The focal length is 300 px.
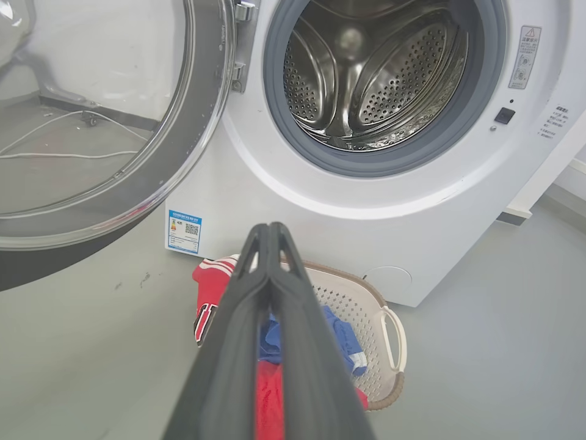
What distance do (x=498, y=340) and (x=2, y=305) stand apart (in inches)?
42.58

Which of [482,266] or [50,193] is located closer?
[50,193]

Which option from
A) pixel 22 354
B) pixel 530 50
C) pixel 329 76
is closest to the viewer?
pixel 530 50

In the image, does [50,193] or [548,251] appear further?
[548,251]

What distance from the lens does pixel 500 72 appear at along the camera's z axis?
421 mm

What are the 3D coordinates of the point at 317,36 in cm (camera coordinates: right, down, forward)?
(5.9, -45.5, 72.3)

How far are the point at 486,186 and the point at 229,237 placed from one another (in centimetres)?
48.6

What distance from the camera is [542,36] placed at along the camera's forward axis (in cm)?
38.7

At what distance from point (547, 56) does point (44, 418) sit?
0.881 m

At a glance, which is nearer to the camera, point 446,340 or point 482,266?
point 446,340

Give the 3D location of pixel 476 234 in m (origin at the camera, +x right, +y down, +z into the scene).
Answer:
(0.348, 0.029, 0.574)

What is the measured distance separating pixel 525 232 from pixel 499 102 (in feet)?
3.438

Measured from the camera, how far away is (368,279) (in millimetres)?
676

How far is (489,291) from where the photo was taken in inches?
34.98

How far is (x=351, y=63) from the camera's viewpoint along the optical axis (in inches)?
29.91

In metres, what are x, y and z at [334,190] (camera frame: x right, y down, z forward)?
(0.076, -0.054, 0.557)

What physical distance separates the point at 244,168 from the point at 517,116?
0.442m

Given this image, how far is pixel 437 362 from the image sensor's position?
0.661 meters

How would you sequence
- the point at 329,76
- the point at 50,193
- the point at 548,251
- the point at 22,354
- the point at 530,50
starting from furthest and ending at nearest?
the point at 548,251, the point at 329,76, the point at 22,354, the point at 530,50, the point at 50,193

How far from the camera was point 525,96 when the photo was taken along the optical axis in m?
0.437

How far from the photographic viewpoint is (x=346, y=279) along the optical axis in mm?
584

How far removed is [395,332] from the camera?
659 mm

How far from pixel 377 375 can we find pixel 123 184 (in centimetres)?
46.5
